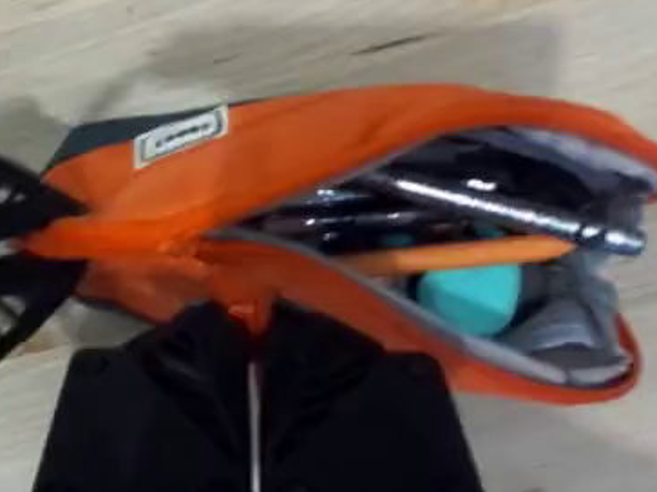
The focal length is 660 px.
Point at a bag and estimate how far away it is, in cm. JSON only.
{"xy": [183, 179], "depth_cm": 20.8}
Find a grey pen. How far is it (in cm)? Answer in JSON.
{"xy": [538, 219], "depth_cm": 23.4}
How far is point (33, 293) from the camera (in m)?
0.207
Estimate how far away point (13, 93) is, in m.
0.282
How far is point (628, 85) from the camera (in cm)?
27.4
